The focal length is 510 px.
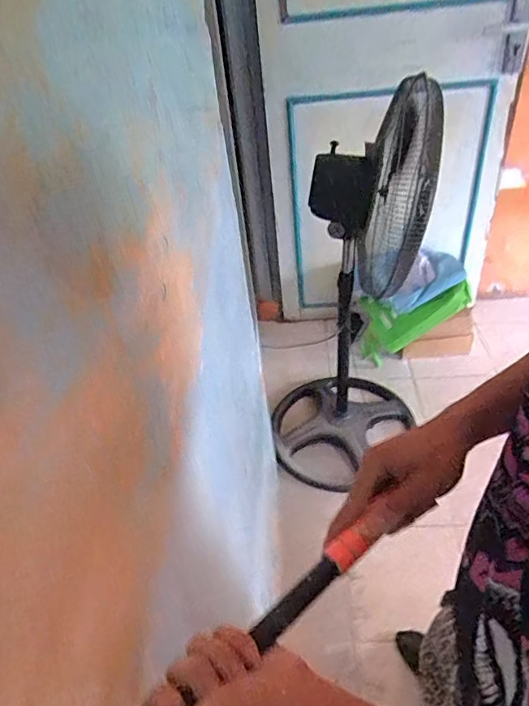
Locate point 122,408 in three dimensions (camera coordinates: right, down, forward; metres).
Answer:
(-0.104, 0.041, 0.375)

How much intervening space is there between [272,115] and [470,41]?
61.8cm

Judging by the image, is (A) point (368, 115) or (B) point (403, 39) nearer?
(B) point (403, 39)

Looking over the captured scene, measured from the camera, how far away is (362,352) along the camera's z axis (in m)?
1.96

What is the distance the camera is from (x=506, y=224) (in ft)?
6.43

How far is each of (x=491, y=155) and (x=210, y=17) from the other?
1.31 m

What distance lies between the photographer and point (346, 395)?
5.785 feet

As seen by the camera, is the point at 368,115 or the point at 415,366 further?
the point at 415,366

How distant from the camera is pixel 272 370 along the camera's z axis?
6.273 ft

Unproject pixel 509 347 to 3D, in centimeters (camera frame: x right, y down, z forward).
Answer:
(97.9, -2.1, 205.1)

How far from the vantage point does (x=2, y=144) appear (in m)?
0.23

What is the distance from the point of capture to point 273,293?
7.106ft

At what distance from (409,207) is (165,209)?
873mm

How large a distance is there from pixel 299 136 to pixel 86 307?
5.093 feet

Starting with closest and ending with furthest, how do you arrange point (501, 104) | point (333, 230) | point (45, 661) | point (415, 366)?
point (45, 661) → point (333, 230) → point (501, 104) → point (415, 366)

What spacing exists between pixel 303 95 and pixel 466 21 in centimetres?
50.8

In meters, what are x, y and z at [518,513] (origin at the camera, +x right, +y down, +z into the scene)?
(0.179, 0.113, 0.363)

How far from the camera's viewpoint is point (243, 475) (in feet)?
3.38

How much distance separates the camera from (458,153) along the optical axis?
5.644 ft

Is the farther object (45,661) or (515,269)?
(515,269)

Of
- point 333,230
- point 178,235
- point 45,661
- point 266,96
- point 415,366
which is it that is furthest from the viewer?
point 415,366

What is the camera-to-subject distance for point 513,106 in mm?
1638

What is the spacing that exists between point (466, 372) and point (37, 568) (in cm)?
195.6
